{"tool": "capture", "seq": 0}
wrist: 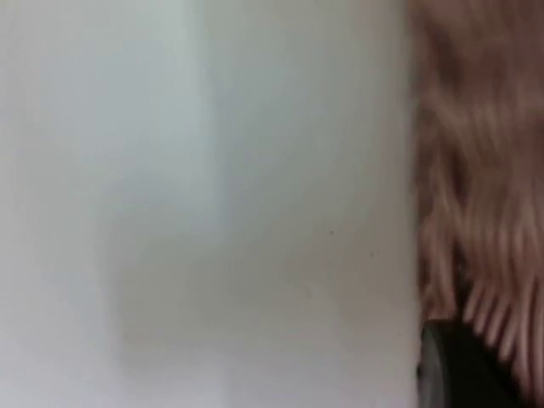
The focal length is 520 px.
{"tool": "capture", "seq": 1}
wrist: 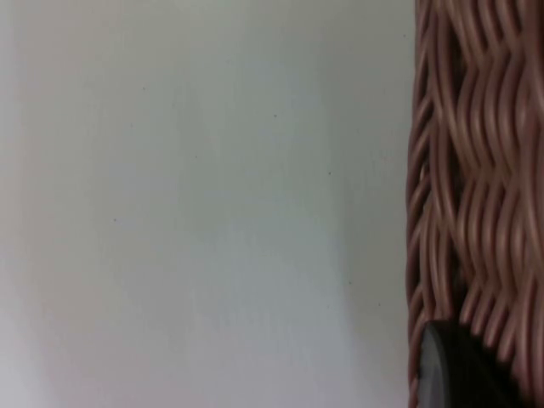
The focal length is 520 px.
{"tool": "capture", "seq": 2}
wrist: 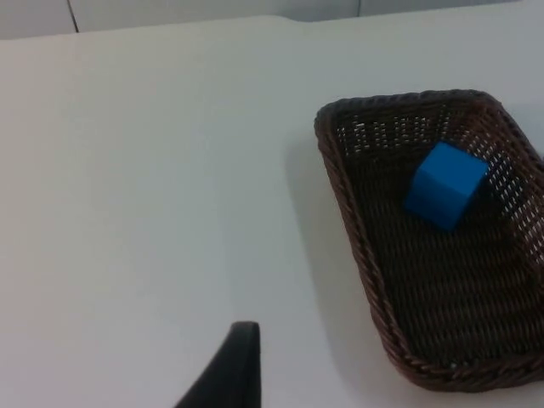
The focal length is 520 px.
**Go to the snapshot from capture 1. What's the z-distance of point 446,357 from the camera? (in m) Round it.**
Roughly 0.12 m from the viewpoint.

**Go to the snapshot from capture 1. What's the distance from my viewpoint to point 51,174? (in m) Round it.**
About 0.22 m from the camera.

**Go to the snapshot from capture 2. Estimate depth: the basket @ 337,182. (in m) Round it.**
Somewhere near 0.44 m.

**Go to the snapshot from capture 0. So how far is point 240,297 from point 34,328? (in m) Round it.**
Just about 0.05 m.

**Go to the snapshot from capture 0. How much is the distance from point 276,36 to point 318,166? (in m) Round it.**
It comes to 0.03 m.

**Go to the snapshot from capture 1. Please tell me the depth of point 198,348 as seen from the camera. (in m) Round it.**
The camera is 0.24 m from point 198,348.

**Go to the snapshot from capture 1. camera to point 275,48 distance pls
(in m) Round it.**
Depth: 0.26 m.

